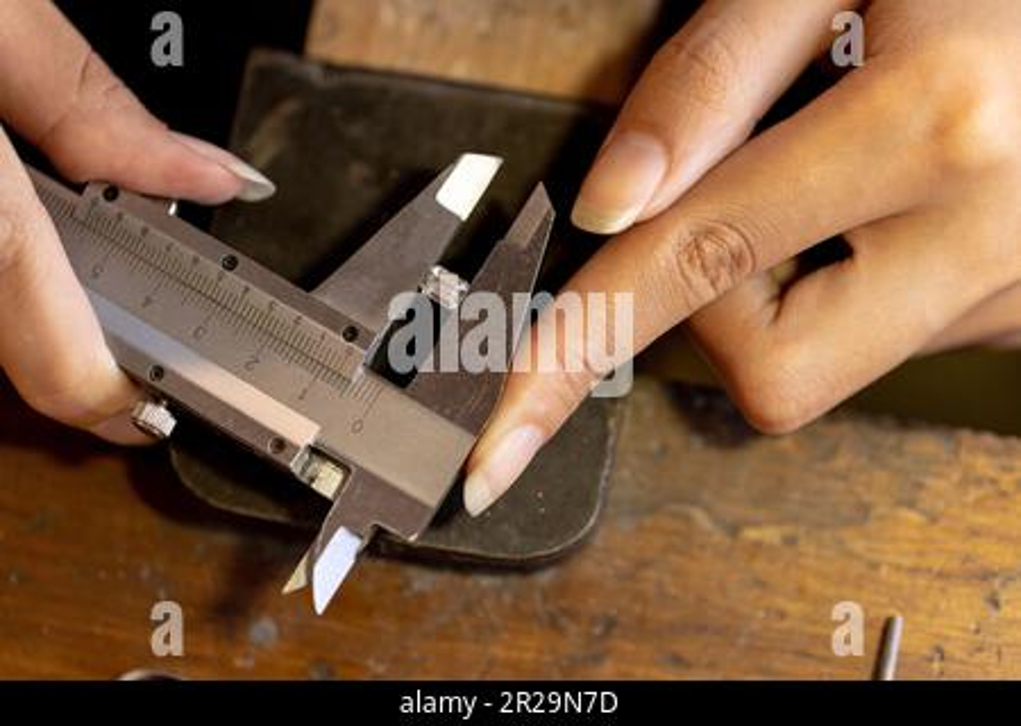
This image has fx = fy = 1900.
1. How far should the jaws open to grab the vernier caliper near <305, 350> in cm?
Around 9.3 centimetres across.
